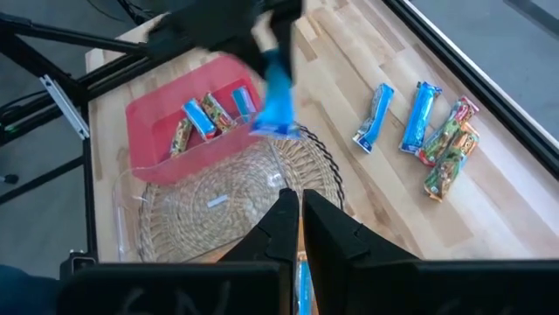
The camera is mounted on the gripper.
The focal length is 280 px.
What's the camera depth reading for the bar at (276, 98)? (in centimeters) -> 22.8 cm.
Distance from camera: which is greater, the point at (497, 34) or the point at (302, 72)? -> The point at (497, 34).
Please tell me the depth of the point at (541, 110) as seen from the camera. (in centimeters) -> 124.5 cm.
